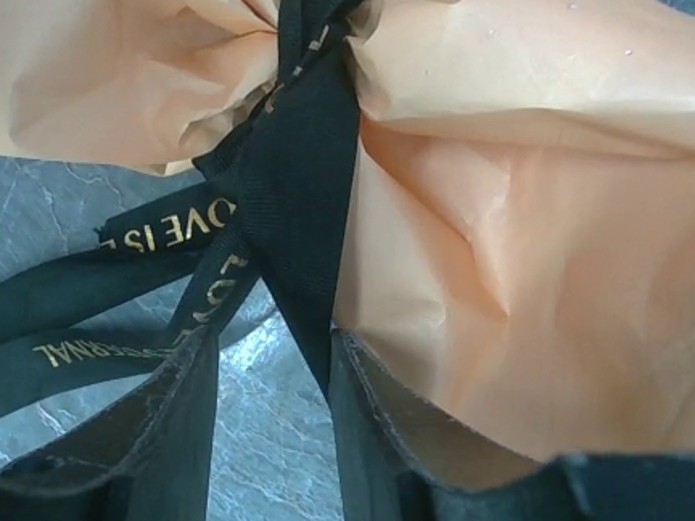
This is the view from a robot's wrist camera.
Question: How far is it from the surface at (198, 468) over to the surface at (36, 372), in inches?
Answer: 4.4 inches.

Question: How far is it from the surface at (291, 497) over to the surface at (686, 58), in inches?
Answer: 6.1 inches.

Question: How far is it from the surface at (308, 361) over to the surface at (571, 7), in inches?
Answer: 3.6 inches.

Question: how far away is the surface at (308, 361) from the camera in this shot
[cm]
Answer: 15.1 centimeters.

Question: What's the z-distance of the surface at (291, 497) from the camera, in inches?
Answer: 7.6 inches.

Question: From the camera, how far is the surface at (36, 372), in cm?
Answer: 19.6 centimeters.

